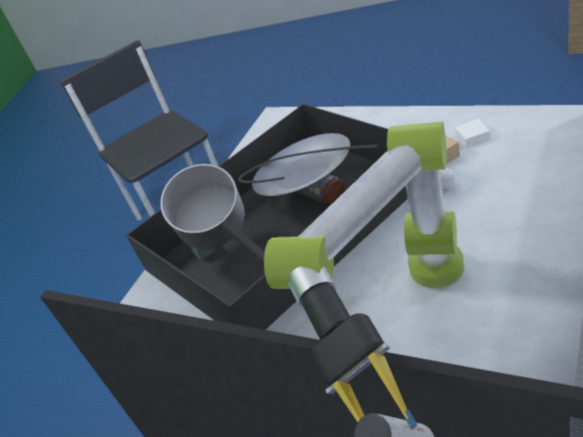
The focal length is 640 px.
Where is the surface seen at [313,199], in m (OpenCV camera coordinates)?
(0.054, -0.047, 1.586)

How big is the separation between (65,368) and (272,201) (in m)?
1.566

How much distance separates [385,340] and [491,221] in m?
0.376

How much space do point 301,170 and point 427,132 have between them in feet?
1.669

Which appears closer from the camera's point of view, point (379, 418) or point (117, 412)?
point (379, 418)

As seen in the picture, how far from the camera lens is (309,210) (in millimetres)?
1558

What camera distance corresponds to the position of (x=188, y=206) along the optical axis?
1.485 meters

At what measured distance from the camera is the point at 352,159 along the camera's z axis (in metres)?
1.673

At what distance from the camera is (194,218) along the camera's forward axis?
1.469 metres

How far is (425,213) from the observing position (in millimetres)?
1176

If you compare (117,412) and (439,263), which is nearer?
(439,263)

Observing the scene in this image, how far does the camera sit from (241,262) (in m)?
1.475

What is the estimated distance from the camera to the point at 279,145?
171.1cm

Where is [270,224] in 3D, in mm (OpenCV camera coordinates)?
(-51, 14, 1555)

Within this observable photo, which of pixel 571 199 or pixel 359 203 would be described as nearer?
pixel 359 203

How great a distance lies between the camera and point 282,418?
1.218 metres

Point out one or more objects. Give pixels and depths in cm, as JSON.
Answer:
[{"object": "pot", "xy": [205, 208], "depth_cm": 147.6}, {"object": "ball", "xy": [447, 178], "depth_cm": 145.7}]

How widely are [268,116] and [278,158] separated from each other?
0.401m
